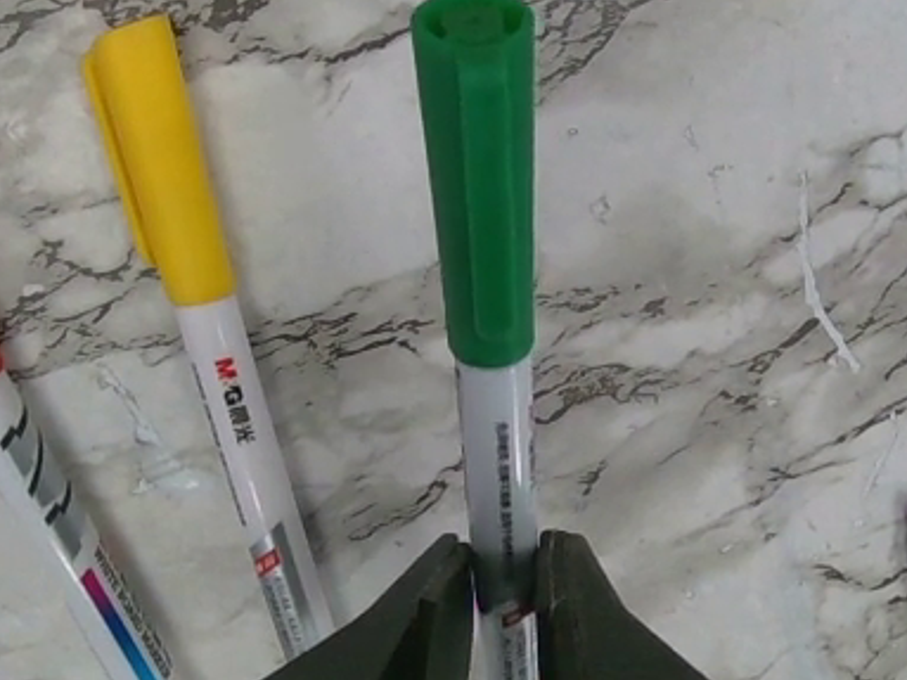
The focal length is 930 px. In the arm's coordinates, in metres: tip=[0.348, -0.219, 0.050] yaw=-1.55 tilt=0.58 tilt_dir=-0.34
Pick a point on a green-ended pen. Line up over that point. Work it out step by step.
Green-ended pen: pixel (474, 31)
Going straight down, the gripper lands at: (503, 551)
Offset right in the picture: about -0.009 m
Offset up in the picture: about 0.074 m
Picture right, in the arm's axes = (cos(yaw), sin(yaw)) = (cos(-1.55), sin(-1.55)) = (0.021, -1.000)
Picture up, in the arm's axes = (-sin(yaw), cos(yaw)) = (1.000, 0.021)
Move = offset right * picture right + offset up * picture up = -0.009 * (0.021, -1.000) + 0.074 * (1.000, 0.021) = (0.074, 0.011) m
Goal = tip + move = (0.348, -0.219) + (0.074, 0.011) = (0.422, -0.208) m
Distance to move = sqrt(0.074^2 + 0.011^2) = 0.075 m
Lined up already (within 0.02 m)? 0.075 >= 0.02, so no
